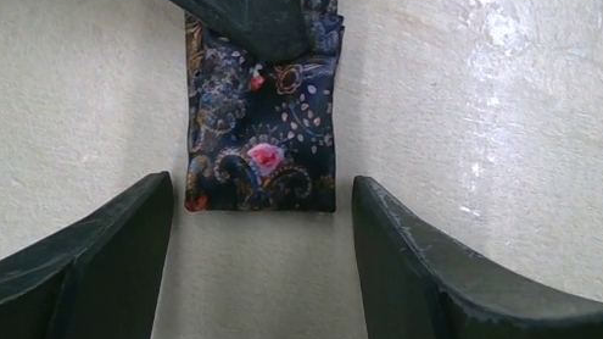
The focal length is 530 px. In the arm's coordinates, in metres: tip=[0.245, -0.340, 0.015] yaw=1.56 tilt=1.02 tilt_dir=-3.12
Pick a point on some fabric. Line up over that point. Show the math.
Fabric: at (260, 142)
Where the gripper would land: (260, 187)
Offset right in the picture ≈ 0.001 m
Offset up in the picture ≈ 0.011 m
Picture right, in the arm's axes = (cos(yaw), sin(yaw)) = (cos(1.56), sin(1.56)) = (0.011, 1.000)
Picture up, in the arm's axes = (-sin(yaw), cos(yaw)) = (-1.000, 0.011)
Move = offset right · picture right + offset up · picture up = 0.001 · (0.011, 1.000) + 0.011 · (-1.000, 0.011) = (-0.011, 0.001) m
Target = tip + move = (0.245, -0.340) + (-0.011, 0.001) = (0.234, -0.339) m
Length of the move = √((-0.011)² + 0.001²) = 0.011 m
Lined up to begin with (within 0.02 m)? 0.011 < 0.02, so yes
